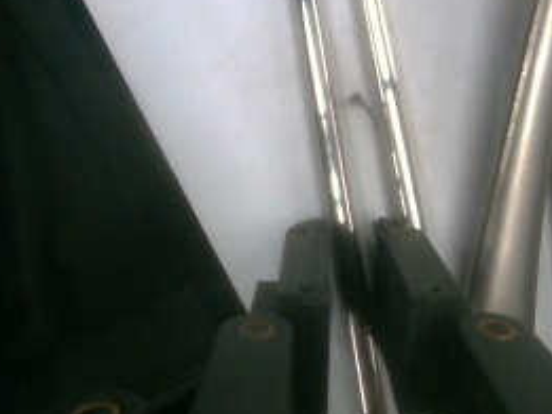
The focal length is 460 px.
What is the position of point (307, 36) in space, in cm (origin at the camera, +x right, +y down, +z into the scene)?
(0.7, -3.9, 10.6)

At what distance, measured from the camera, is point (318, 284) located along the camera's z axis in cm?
7.3

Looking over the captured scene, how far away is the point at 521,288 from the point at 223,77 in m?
0.083

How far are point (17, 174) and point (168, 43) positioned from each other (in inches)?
3.71

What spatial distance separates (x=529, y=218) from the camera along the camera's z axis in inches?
3.93

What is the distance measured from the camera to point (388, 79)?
10.6 cm

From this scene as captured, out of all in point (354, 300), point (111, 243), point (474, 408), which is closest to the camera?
point (474, 408)

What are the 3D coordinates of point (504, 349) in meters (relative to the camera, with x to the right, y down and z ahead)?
(0.032, 0.020, 0.060)

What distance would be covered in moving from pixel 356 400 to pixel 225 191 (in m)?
0.062

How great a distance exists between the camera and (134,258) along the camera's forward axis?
0.190 m

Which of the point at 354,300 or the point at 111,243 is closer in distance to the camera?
the point at 354,300

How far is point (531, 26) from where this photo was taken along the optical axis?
0.096m

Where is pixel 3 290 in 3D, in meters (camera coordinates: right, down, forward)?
(-0.102, 0.032, 0.179)

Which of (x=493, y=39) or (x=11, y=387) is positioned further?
(x=11, y=387)

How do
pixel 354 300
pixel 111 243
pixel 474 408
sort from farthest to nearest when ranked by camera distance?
pixel 111 243 > pixel 354 300 > pixel 474 408

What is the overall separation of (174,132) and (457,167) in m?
0.067

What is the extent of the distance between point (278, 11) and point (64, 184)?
0.361ft

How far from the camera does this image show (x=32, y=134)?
0.550ft

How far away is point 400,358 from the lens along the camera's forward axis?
74mm

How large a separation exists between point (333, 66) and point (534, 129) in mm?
48

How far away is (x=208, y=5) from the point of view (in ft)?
0.350

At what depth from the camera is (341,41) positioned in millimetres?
106

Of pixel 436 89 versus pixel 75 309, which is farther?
pixel 75 309
